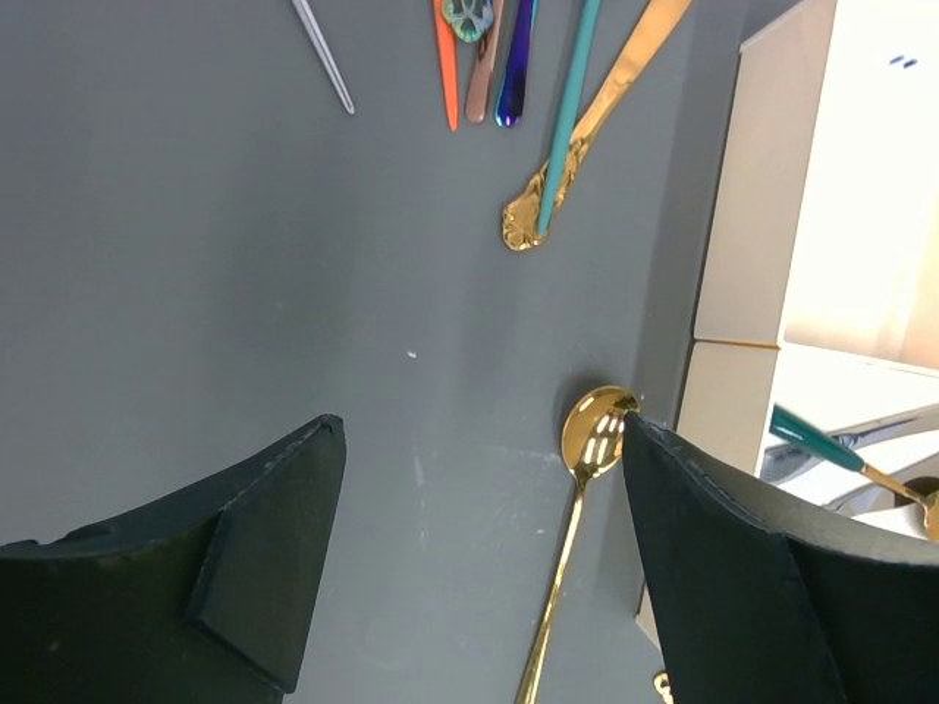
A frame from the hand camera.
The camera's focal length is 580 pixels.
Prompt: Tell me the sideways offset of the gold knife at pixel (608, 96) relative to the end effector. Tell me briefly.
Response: It comes to 66 millimetres right.

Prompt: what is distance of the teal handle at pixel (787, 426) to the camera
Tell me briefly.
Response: About 317 millimetres from the camera.

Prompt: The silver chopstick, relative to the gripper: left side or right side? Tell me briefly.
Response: I'm going with left.

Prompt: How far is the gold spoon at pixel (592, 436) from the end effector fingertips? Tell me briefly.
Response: About 156 millimetres from the gold spoon at pixel (592, 436).

